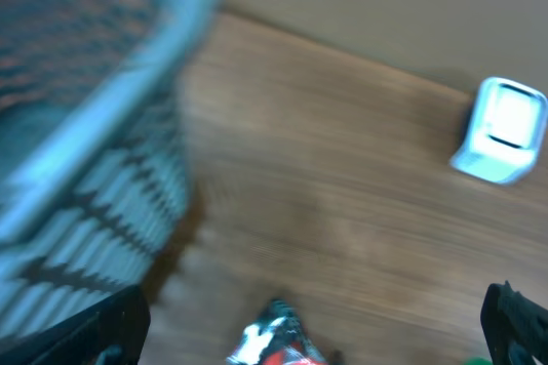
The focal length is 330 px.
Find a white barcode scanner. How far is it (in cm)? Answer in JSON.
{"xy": [497, 153], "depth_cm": 44.8}
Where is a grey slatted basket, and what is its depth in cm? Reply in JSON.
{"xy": [71, 231], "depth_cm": 16.4}
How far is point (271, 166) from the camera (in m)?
0.44
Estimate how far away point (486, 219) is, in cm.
47.2
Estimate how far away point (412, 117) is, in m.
0.52
